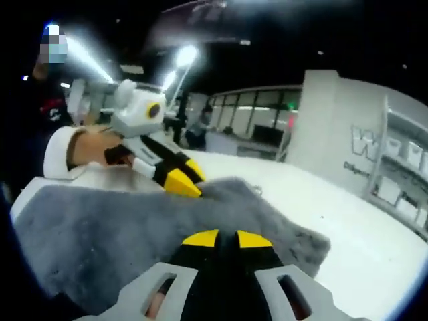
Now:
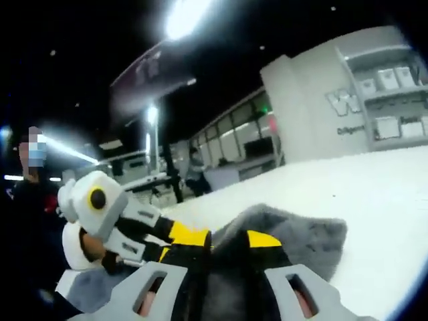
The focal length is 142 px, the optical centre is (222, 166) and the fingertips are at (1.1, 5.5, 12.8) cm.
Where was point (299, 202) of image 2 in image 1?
[288, 203]
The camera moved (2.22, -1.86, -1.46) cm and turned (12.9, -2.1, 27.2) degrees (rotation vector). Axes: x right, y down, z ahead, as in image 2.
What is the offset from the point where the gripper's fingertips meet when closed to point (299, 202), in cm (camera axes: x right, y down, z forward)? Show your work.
In image 1: (288, 203)
Lens distortion: too large to triangulate
Depth by eye ≈ 29.2 cm
Right of the camera ≈ 18.1 cm
Down from the camera ≈ 8.7 cm
From the fingertips = (right, down, depth) - fingertips = (18.1, 8.7, 29.2) - (1.1, 5.5, 12.8) = (17.0, 3.2, 16.4) cm
Between the fingers? no
